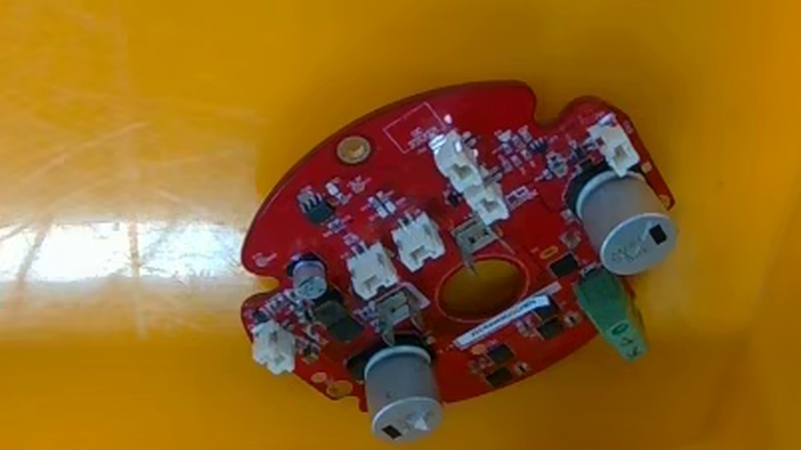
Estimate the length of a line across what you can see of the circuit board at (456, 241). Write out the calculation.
Actual span ≈ 8.6 cm
Endpoints: (283, 328), (645, 147)
Span in the image = √((645 − 283)² + (328 − 147)²) = 405 px
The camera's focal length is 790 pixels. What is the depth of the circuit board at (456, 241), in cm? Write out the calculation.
Depth = focal length × actual span / span in the image = 790 × 8.6 / 405 = 16.8 cm
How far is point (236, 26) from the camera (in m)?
0.146
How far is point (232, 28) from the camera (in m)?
0.146
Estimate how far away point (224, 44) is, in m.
0.147
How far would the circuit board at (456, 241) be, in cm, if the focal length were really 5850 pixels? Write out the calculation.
Depth = focal length × actual span / span in the image = 5850 × 8.6 / 405 = 124.2 cm
